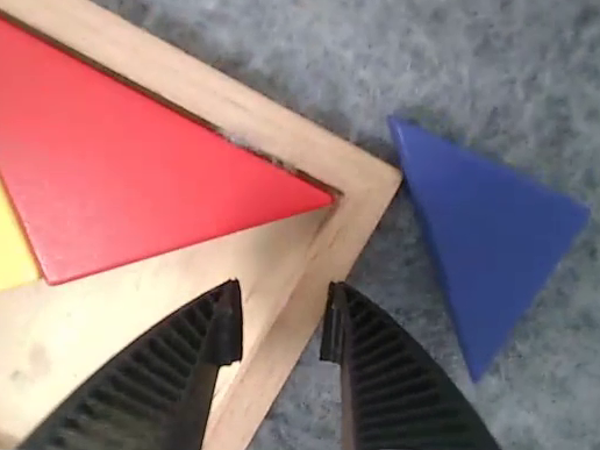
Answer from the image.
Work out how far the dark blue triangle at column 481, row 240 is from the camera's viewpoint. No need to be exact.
12 cm.
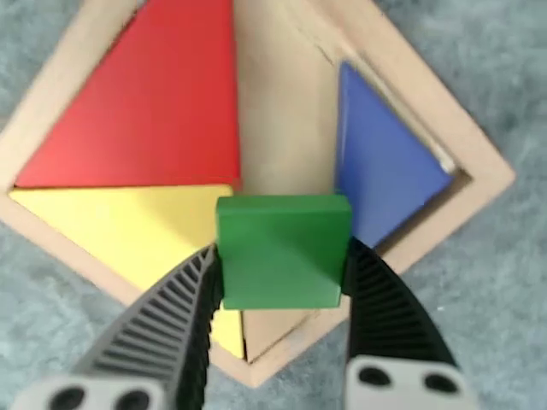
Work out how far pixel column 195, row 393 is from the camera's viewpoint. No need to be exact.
9 cm.
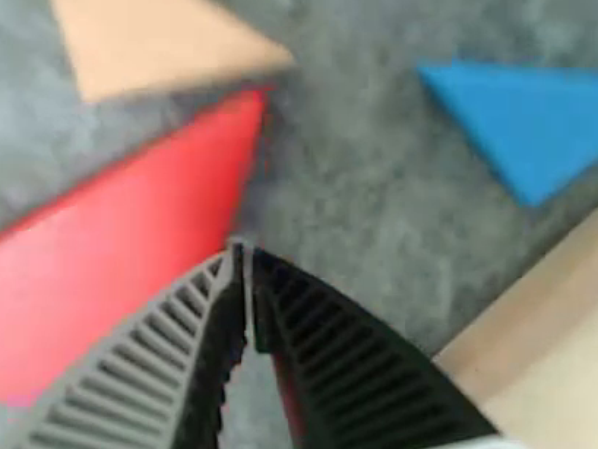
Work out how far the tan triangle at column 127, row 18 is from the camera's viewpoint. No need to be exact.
11 cm.
